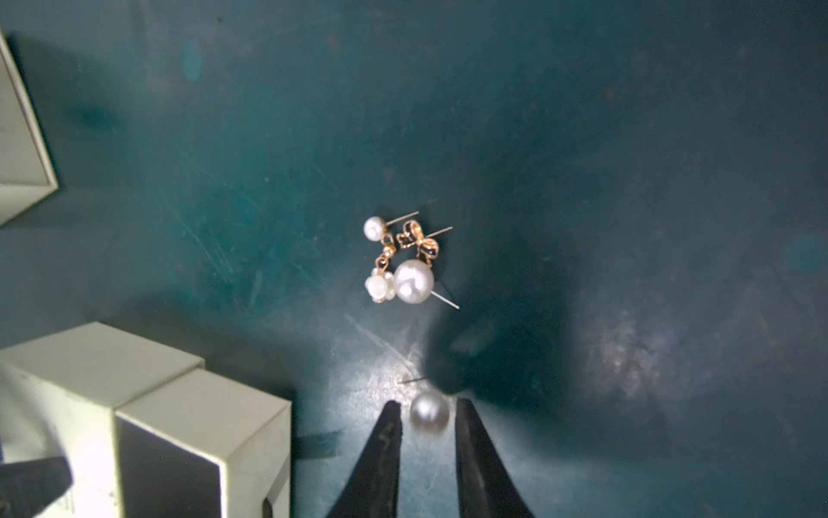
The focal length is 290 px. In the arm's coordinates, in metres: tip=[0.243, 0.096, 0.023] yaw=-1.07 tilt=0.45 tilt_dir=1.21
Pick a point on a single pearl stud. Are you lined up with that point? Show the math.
Single pearl stud: at (428, 413)
Going straight down, the gripper lands at: (430, 393)
Gap right in the picture ≈ -0.001 m
Gap up in the picture ≈ -0.008 m
Picture right, in the arm's axes = (cos(yaw), sin(yaw)) = (cos(-1.07), sin(-1.07)) = (0.480, -0.877)
Picture up, in the arm's axes = (-sin(yaw), cos(yaw)) = (0.877, 0.480)
Move = gap right · picture right + gap up · picture up = -0.001 · (0.480, -0.877) + (-0.008) · (0.877, 0.480) = (-0.007, -0.003) m
New position = tip + move = (0.243, 0.096) + (-0.007, -0.003) = (0.236, 0.093) m
Distance to move = √((-0.007)² + (-0.003)²) = 0.008 m
Lined up (within 0.02 m)? 0.008 < 0.02, so yes
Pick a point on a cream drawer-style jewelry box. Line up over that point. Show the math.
Cream drawer-style jewelry box: at (179, 426)
Going straight down, the gripper lands at: (430, 393)
Gap right in the picture ≈ -0.086 m
Gap up in the picture ≈ -0.009 m
Picture right, in the arm's axes = (cos(yaw), sin(yaw)) = (cos(-1.07), sin(-1.07)) = (0.480, -0.877)
Picture up, in the arm's axes = (-sin(yaw), cos(yaw)) = (0.877, 0.480)
Move = gap right · picture right + gap up · picture up = -0.086 · (0.480, -0.877) + (-0.009) · (0.877, 0.480) = (-0.049, 0.071) m
New position = tip + move = (0.243, 0.096) + (-0.049, 0.071) = (0.194, 0.167) m
Distance to move = √((-0.049)² + 0.071²) = 0.086 m
Lined up before moving (within 0.02 m)? 0.086 ≥ 0.02, so no
